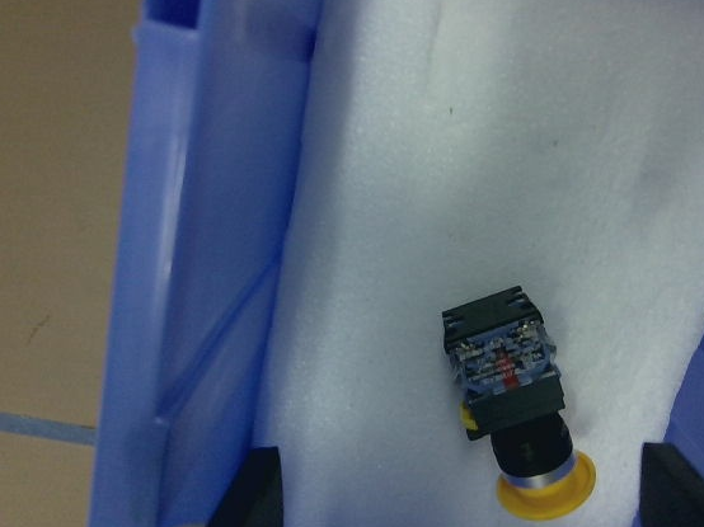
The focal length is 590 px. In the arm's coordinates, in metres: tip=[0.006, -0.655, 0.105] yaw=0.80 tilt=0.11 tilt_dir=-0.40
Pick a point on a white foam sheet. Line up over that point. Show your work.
White foam sheet: pixel (552, 118)
Spot straight below the gripper: (434, 352)
Gap right in the picture ~ 0.043 m
Gap up in the picture ~ 0.091 m
Picture right, in the arm's axes = (cos(yaw), sin(yaw)) = (cos(0.80), sin(0.80)) = (0.697, 0.717)
Picture up, in the arm's axes = (-sin(yaw), cos(yaw)) = (-0.717, 0.697)
Move = gap right * picture right + gap up * picture up = 0.043 * (0.697, 0.717) + 0.091 * (-0.717, 0.697) = (-0.035, 0.094) m
Goal = tip + move = (0.006, -0.655) + (-0.035, 0.094) = (-0.029, -0.561) m
Distance to move = sqrt((-0.035)**2 + 0.094**2) = 0.100 m
Already lined up (within 0.02 m)? 0.100 >= 0.02, so no
